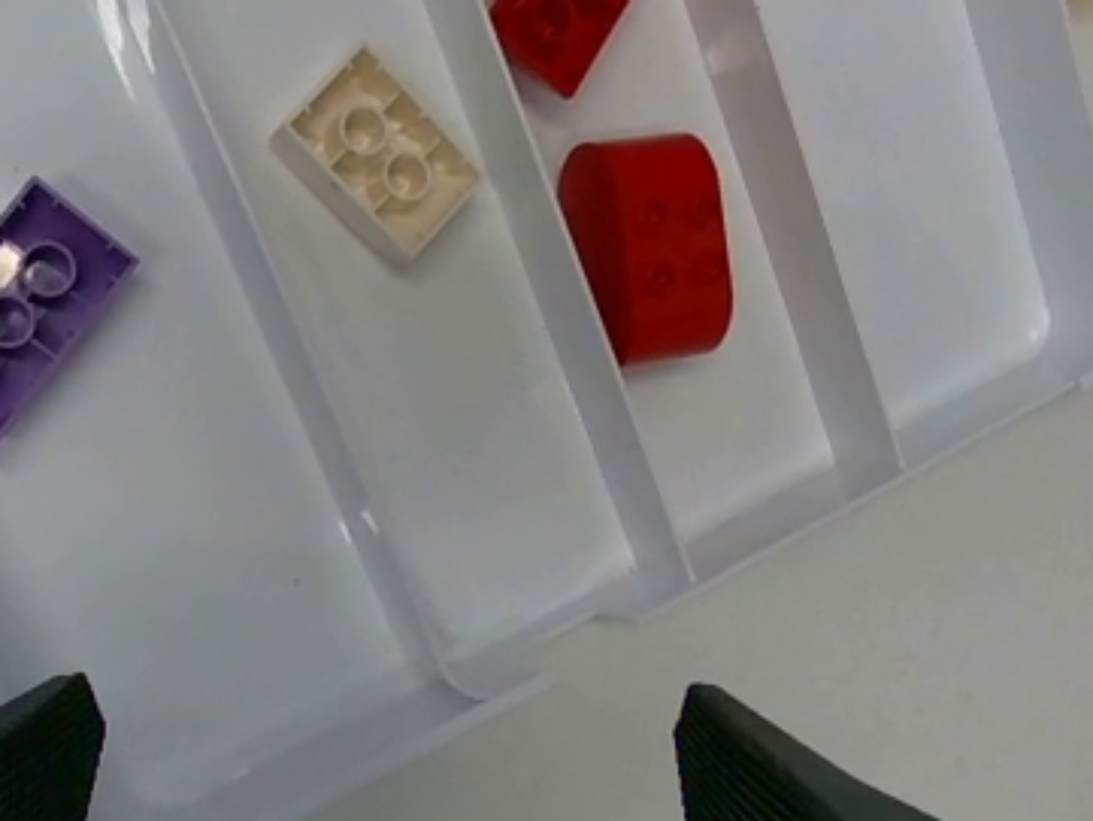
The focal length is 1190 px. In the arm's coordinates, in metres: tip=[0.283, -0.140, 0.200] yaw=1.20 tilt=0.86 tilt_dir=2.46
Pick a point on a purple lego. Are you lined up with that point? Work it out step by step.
Purple lego: at (10, 313)
Spot straight below the gripper: (182, 573)
Error right in the image ≈ -0.045 m
Error up in the image ≈ 0.066 m
Image right, in the arm's axes = (cos(yaw), sin(yaw)) = (cos(1.20), sin(1.20)) = (0.362, 0.932)
Image up, in the arm's axes = (-sin(yaw), cos(yaw)) = (-0.932, 0.362)
Move = error right × image right + error up × image up = -0.045 × (0.362, 0.932) + 0.066 × (-0.932, 0.362) = (-0.078, -0.018) m
New position = tip + move = (0.283, -0.140) + (-0.078, -0.018) = (0.205, -0.158) m
Length of the move = √((-0.078)² + (-0.018)²) = 0.080 m
Lined up (within 0.02 m)? 0.080 ≥ 0.02, so no
